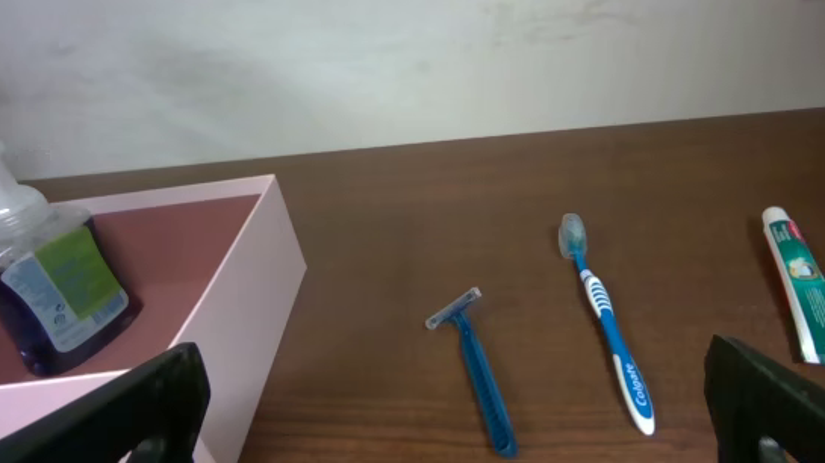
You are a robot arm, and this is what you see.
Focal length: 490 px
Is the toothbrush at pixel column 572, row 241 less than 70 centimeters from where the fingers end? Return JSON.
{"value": true}
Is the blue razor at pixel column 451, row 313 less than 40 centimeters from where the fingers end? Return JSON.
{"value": true}
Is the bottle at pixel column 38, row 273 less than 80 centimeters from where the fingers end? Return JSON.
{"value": true}
